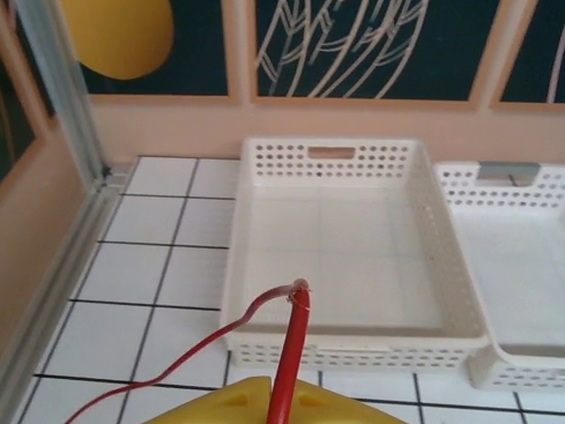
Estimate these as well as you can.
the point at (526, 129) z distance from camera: 71 centimeters.
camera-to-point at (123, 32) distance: 63 centimeters.
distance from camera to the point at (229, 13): 61 centimeters.
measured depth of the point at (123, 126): 72 centimeters.
